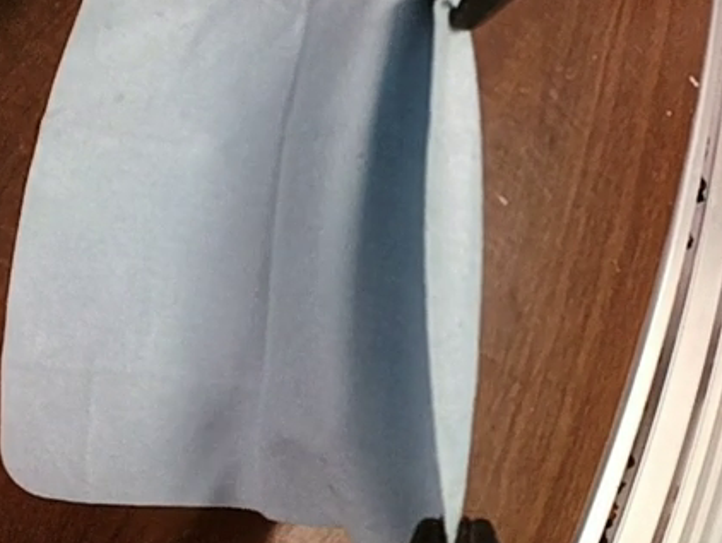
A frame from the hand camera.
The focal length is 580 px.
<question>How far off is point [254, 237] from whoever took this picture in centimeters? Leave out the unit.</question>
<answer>13.6</answer>
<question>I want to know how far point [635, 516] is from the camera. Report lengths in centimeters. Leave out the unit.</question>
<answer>17.9</answer>
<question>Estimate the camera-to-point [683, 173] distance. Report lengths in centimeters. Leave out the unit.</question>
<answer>21.0</answer>
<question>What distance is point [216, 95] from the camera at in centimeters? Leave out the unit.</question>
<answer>13.5</answer>
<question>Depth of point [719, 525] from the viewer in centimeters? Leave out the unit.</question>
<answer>19.5</answer>
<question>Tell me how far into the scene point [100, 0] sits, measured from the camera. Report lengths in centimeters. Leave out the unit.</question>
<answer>12.4</answer>
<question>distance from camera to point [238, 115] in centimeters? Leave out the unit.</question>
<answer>13.7</answer>
